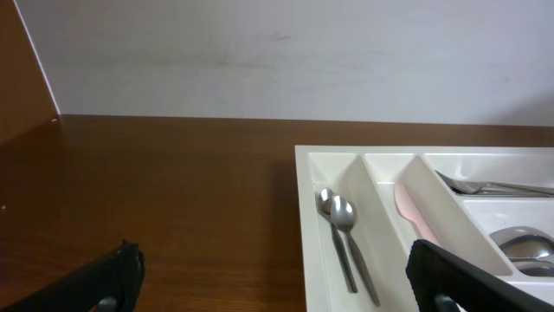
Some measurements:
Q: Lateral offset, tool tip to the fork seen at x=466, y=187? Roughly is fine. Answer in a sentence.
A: I need to move sideways to line up with the fork seen at x=466, y=187, and the move is 0.27 metres to the right.
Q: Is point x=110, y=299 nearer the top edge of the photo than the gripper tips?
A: No.
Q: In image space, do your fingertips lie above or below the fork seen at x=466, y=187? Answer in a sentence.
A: The fingertips appear below the fork seen at x=466, y=187 in the frame.
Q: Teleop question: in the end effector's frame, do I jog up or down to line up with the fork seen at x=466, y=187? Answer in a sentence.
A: To aim directly at the fork seen at x=466, y=187, the end effector must shift, in its own frame, down.
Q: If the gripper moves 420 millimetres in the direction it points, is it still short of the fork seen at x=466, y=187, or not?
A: no
